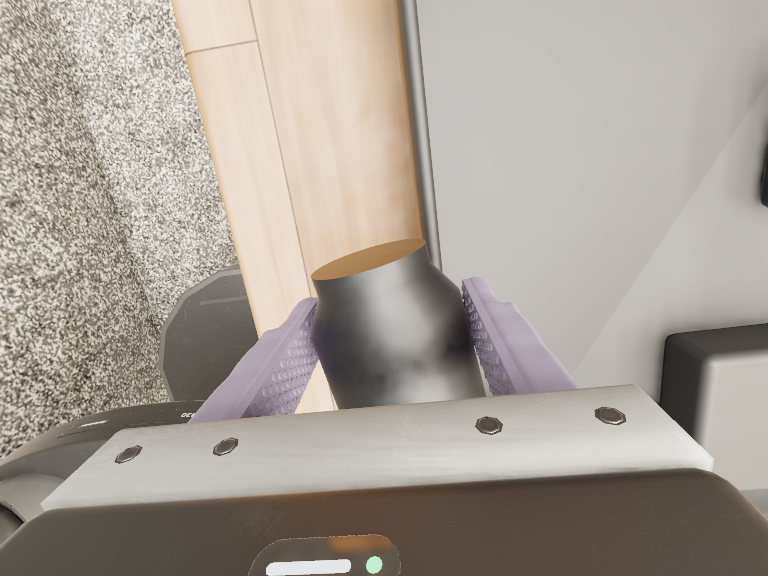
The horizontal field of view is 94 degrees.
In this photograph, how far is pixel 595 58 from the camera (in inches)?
9.85

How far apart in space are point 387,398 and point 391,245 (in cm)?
7.0

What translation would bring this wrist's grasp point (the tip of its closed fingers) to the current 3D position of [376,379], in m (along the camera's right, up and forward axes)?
(-0.007, -0.023, -0.050)

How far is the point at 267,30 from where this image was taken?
25.9cm

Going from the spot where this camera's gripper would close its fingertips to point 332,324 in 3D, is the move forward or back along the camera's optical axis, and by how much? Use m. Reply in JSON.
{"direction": "back", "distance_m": 0.045}

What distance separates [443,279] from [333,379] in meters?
0.06

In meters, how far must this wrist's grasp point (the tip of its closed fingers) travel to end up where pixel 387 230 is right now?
0.13

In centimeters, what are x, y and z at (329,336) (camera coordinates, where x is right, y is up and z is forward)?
(-2.1, -1.9, 14.0)

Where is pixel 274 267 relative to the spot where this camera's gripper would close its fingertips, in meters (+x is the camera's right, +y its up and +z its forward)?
(-0.099, 0.029, 0.124)

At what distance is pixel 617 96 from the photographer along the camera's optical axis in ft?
0.84

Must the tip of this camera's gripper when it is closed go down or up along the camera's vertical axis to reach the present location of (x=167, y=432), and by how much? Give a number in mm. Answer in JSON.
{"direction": "down", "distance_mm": 20}

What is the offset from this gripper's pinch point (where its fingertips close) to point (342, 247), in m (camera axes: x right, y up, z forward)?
(-0.039, 0.045, 0.117)

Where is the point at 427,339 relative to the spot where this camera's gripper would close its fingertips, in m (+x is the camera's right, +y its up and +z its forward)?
(0.012, -0.008, -0.052)

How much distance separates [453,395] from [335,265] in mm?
75

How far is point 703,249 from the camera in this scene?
0.28 m

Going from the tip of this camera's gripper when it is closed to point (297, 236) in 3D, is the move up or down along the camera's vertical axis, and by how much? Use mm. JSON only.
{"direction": "up", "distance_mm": 54}

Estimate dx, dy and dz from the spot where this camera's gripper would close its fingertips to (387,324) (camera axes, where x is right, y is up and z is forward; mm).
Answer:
(-3, -2, -54)

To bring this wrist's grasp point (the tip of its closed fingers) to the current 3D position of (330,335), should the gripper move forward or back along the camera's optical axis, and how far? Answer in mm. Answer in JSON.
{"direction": "back", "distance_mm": 45}

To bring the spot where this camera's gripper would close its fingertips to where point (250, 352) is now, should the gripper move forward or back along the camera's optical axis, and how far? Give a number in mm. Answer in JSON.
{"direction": "back", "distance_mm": 53}

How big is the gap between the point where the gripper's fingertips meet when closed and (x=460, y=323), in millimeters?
48
